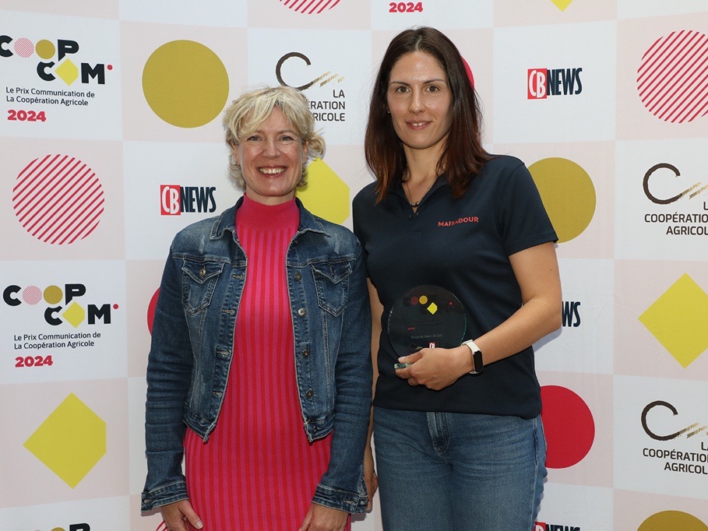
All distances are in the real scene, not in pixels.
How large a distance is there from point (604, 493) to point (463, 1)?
181 centimetres

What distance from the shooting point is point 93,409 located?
92.3 inches

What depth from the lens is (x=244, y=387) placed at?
1802 mm

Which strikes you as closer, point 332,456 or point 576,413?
point 332,456

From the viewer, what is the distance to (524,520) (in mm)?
1739

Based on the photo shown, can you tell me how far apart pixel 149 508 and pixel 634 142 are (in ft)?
6.30

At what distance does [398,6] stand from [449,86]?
2.34ft

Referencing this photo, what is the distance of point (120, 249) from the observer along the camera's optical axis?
7.70ft

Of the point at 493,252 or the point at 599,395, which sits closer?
the point at 493,252

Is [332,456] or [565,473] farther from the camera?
[565,473]

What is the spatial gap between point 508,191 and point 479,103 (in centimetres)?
73

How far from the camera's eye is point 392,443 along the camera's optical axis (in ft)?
6.09

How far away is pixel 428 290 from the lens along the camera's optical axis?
5.66 ft

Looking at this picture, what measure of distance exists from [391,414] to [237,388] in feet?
1.40

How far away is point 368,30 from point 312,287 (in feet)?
3.59

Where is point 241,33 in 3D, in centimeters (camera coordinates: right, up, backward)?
(-40, 82, -239)

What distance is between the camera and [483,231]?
1750 mm

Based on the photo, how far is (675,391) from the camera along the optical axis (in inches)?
90.8

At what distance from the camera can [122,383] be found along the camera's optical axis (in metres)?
2.37

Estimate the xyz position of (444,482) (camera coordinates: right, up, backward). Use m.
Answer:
(0.24, -0.58, -1.81)

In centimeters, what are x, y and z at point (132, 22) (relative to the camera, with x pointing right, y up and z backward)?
(-76, 83, -233)
